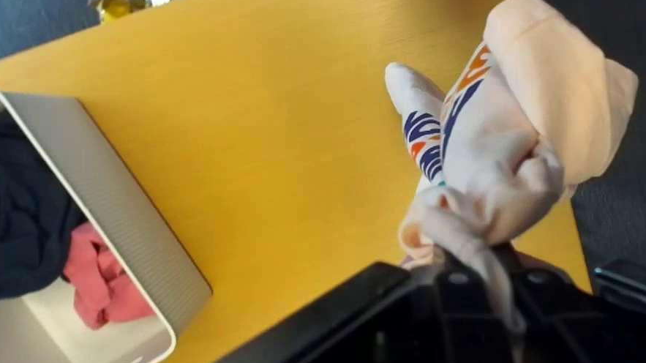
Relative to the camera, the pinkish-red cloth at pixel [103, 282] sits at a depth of 76.9 cm.
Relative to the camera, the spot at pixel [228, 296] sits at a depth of 84.0 cm.
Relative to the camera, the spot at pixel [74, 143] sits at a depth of 73.1 cm.
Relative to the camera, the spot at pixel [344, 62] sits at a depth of 75.1 cm.
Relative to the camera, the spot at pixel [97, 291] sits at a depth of 76.7 cm.
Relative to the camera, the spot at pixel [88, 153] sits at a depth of 74.8 cm.
